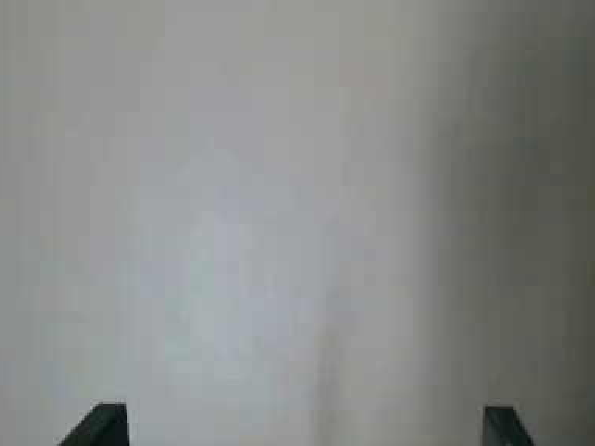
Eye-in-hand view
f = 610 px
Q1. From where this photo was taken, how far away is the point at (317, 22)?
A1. 600 millimeters

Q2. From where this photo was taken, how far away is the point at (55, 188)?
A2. 639 millimeters

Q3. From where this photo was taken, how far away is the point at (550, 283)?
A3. 606 millimeters

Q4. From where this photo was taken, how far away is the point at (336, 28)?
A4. 599 millimeters

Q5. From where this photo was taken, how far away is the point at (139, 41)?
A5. 617 millimeters

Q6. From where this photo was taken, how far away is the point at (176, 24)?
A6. 612 millimeters

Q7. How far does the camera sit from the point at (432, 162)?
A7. 604 millimeters

